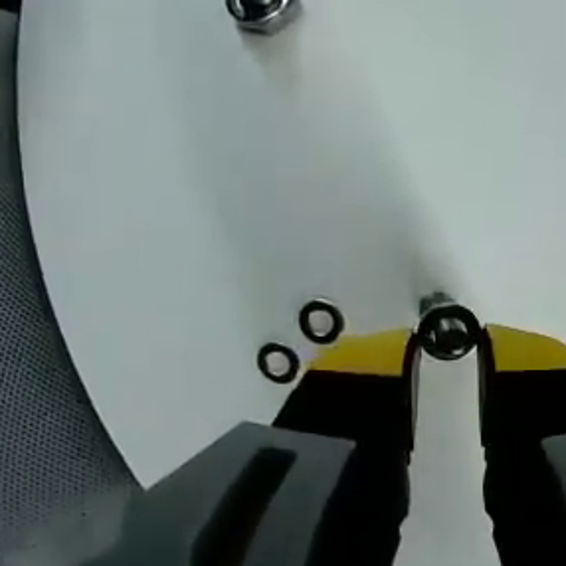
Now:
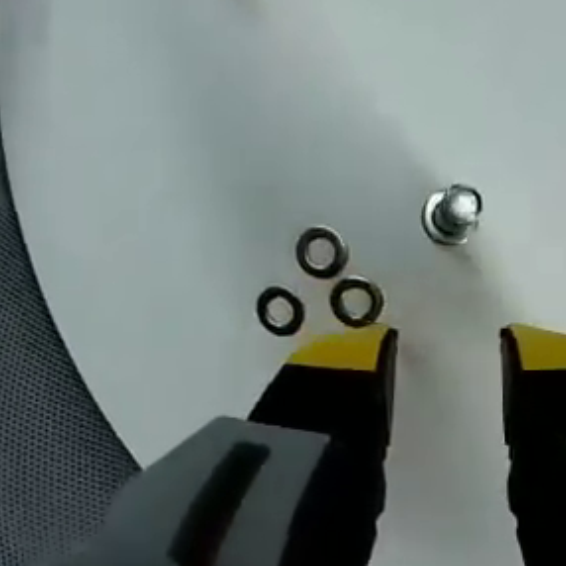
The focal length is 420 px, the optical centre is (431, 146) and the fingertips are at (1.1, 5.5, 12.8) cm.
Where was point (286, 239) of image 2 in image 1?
[290, 301]
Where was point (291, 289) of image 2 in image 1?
[290, 348]
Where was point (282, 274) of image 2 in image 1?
[281, 335]
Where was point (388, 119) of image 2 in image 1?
[408, 197]
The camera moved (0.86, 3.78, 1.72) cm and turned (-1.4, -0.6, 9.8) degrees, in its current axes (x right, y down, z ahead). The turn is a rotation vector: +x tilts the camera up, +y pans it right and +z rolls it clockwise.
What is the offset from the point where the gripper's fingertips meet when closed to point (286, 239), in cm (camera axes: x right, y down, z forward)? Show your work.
Same point in image 1: (290, 301)
Lens distortion: too large to triangulate
Depth ≈ 14.8 cm
Right of the camera ≈ -5.4 cm
Down from the camera ≈ 3.5 cm
Offset = (right, down, depth) - fingertips = (-5.4, 3.5, 14.8) - (1.1, 5.5, 12.8) = (-6.5, -2.0, 2.0) cm
Between the fingers? no
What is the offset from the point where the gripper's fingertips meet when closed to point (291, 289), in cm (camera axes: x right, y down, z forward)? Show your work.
Same point in image 1: (290, 348)
Lens distortion: too large to triangulate
Depth ≈ 14.4 cm
Right of the camera ≈ -5.2 cm
Down from the camera ≈ 5.4 cm
Offset = (right, down, depth) - fingertips = (-5.2, 5.4, 14.4) - (1.1, 5.5, 12.8) = (-6.3, -0.1, 1.6) cm
Between the fingers? no
